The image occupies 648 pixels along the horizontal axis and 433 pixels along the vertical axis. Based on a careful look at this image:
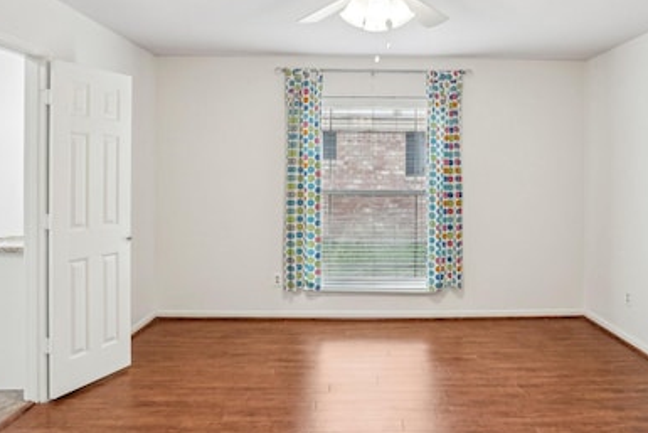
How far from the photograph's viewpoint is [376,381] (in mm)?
3542

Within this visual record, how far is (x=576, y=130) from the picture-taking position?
470 cm

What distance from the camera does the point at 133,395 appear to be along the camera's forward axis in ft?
11.6

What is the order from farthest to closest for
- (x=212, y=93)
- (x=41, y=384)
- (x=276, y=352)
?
(x=212, y=93)
(x=276, y=352)
(x=41, y=384)

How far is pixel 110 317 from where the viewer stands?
3.83 m

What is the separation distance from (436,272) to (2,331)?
3.27m

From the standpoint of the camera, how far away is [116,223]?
3853 millimetres

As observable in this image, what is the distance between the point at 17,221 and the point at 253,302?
2407 mm

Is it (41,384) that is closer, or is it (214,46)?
(41,384)

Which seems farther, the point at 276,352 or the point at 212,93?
the point at 212,93

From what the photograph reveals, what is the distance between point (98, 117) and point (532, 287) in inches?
155

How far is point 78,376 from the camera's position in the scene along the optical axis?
3.60 meters

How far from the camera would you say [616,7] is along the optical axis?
302 cm

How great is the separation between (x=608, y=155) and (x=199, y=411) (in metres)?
3.73

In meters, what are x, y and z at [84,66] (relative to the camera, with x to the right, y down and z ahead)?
(-1.58, -1.01, 3.58)

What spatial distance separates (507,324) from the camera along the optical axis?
4.71m

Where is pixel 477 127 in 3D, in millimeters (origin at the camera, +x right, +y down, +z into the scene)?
(1456, -848, 4730)

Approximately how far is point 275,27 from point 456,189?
218 cm

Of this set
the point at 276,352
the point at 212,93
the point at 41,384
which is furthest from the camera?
the point at 212,93

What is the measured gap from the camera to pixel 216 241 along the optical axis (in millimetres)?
5022

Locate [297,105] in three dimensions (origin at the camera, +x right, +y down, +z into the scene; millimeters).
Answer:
(-237, -1030, 4745)

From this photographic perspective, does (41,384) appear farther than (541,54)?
No

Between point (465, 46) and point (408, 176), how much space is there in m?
1.31
